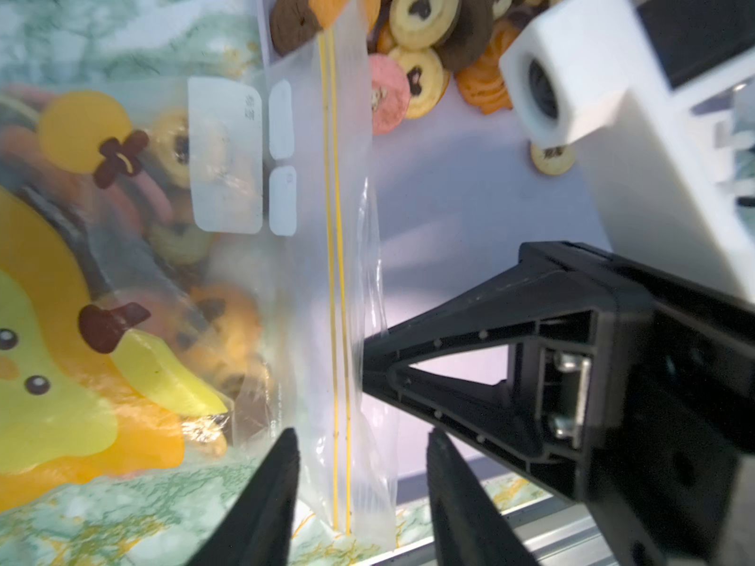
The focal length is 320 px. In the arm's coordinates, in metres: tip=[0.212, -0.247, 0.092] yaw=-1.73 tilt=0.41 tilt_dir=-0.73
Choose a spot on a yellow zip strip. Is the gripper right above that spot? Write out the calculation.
Yellow zip strip: pixel (336, 464)
Where the gripper would land: (321, 344)
Offset right in the image: about 0.000 m
Offset up in the image: about -0.029 m
Image right, in the arm's axes = (cos(yaw), sin(yaw)) = (cos(-1.73), sin(-1.73)) = (-0.159, -0.987)
Image up, in the arm's axes = (-sin(yaw), cos(yaw)) = (0.987, -0.159)
Move = offset right * image right + offset up * image up = 0.000 * (-0.159, -0.987) + (-0.029) * (0.987, -0.159) = (-0.029, 0.005) m
Goal = tip + move = (0.212, -0.247) + (-0.029, 0.005) = (0.183, -0.242) m
Distance to move = sqrt((-0.029)^2 + 0.005^2) = 0.029 m
Lined up (within 0.02 m)? 0.029 >= 0.02, so no
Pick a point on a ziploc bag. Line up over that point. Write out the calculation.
Ziploc bag: pixel (113, 345)
Where the gripper would land: (321, 344)
Offset right in the image: about -0.084 m
Offset up in the image: about 0.019 m
Image right, in the arm's axes = (cos(yaw), sin(yaw)) = (cos(-1.73), sin(-1.73)) = (-0.159, -0.987)
Image up, in the arm's axes = (-sin(yaw), cos(yaw)) = (0.987, -0.159)
Move = offset right * image right + offset up * image up = -0.084 * (-0.159, -0.987) + 0.019 * (0.987, -0.159) = (0.032, 0.080) m
Goal = tip + move = (0.212, -0.247) + (0.032, 0.080) = (0.244, -0.167) m
Distance to move = sqrt(0.032^2 + 0.080^2) = 0.086 m
Already lined up (within 0.02 m)? 0.086 >= 0.02, so no
